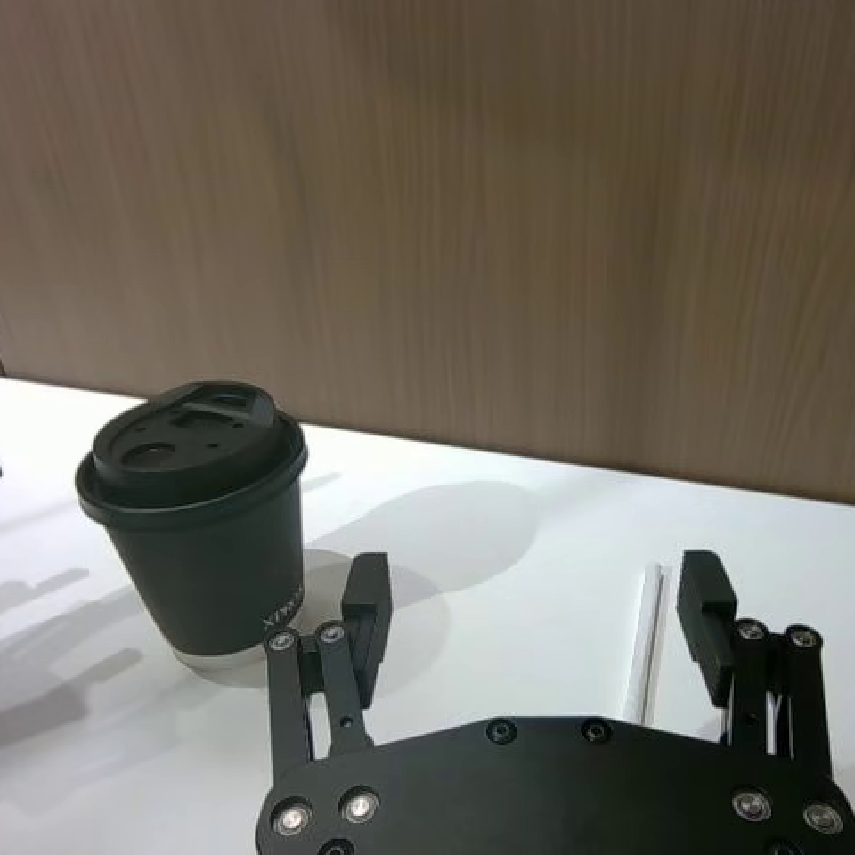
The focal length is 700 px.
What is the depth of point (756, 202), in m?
0.352
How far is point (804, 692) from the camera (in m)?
0.134
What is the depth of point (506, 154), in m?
0.381
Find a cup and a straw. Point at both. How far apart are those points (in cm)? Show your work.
Cup: pixel (205, 519), depth ~ 25.7 cm
Straw: pixel (645, 640), depth ~ 32.3 cm
Difference in the image plane ~ 18.8 cm
Depth difference = 32.3 - 25.7 = 6.6 cm
Total distance = sqrt(difference in the image plane**2 + depth difference**2) = sqrt(18.8**2 + 6.6**2) = 19.9 cm
